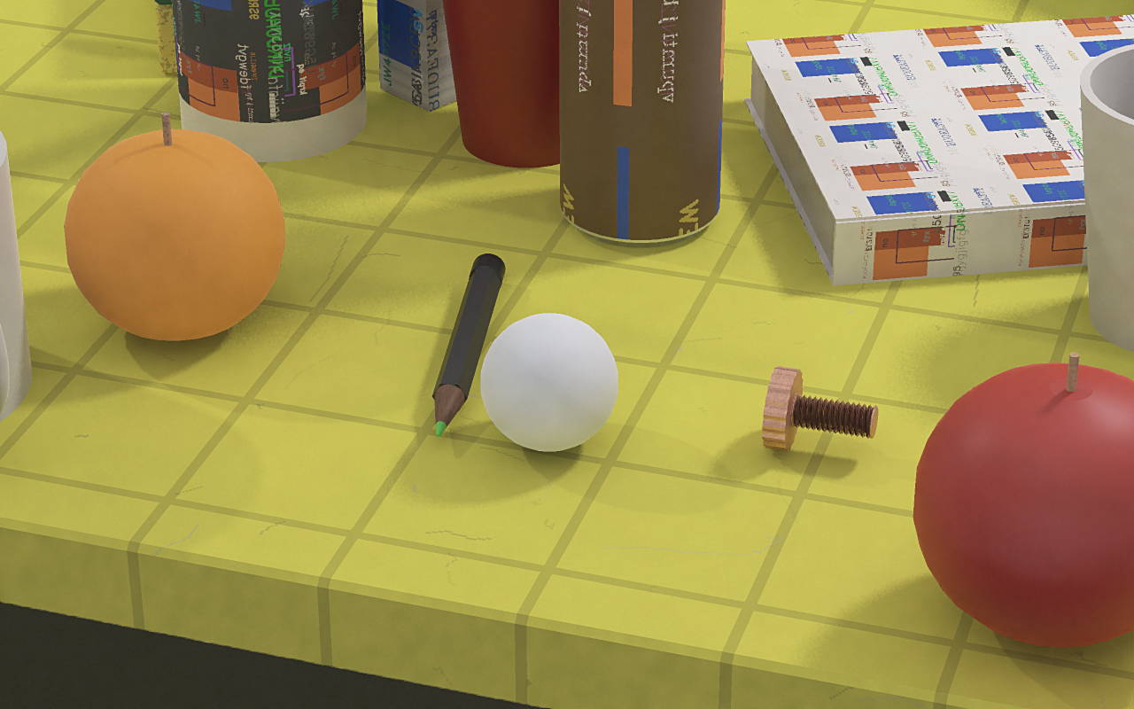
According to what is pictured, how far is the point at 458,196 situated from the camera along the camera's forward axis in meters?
0.984

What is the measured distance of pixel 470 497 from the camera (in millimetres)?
826

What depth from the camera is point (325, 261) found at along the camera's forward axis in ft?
3.101

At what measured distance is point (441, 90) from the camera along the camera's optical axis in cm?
103.9

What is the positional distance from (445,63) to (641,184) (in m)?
0.129

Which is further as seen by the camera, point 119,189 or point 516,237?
point 516,237

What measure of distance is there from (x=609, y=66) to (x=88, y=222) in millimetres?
171

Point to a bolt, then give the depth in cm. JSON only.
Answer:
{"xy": [808, 412], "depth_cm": 83.8}

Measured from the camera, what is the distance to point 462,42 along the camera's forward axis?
3.228 ft

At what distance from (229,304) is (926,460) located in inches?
9.26

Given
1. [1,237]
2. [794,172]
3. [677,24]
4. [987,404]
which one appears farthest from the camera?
[794,172]

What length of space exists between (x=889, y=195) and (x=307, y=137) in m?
0.207

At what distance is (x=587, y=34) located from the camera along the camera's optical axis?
0.916 metres

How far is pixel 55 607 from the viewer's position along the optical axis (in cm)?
82.6

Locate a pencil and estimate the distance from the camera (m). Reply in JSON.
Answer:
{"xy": [467, 338], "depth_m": 0.882}

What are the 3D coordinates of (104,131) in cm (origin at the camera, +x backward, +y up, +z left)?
(-102.7, 7.8, 16.3)

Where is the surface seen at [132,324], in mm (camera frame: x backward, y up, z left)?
(-881, 9, 131)

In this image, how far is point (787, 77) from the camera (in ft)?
3.310
